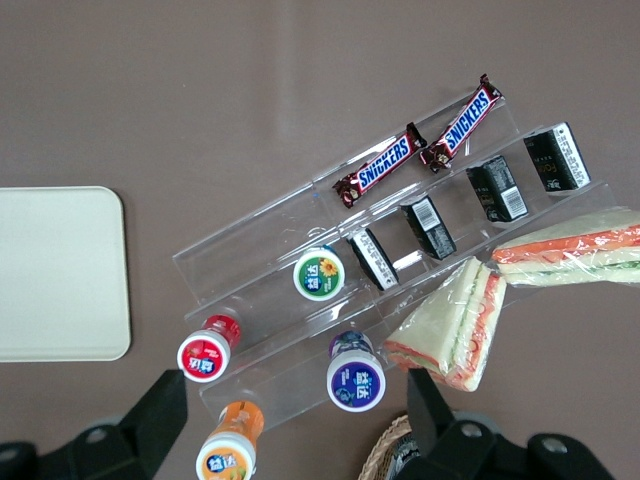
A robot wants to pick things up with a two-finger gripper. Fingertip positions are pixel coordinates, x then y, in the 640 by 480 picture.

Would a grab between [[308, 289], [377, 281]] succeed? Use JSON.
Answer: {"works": false, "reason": "finger_hits_object"}

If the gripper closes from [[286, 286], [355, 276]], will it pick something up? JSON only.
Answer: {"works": true}

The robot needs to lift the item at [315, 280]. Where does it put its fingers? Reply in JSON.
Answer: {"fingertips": [[287, 264], [352, 276]]}

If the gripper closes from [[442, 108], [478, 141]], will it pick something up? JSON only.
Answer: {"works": true}

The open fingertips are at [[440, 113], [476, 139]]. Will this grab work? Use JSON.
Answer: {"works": true}

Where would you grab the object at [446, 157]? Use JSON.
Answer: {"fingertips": [[443, 116], [472, 139]]}

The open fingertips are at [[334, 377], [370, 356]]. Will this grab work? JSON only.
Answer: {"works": false, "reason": "too_narrow"}

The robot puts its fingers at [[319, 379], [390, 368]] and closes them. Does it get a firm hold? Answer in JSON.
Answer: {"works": true}

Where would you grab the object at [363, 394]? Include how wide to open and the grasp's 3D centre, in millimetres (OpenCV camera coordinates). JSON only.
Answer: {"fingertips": [[317, 375], [391, 365]], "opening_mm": 75, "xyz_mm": [30, 131, 386]}

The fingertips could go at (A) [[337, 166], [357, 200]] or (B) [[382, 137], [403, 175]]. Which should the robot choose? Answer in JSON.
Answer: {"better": "B", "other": "off_balance"}

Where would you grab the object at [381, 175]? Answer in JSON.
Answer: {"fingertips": [[356, 157], [416, 165]]}

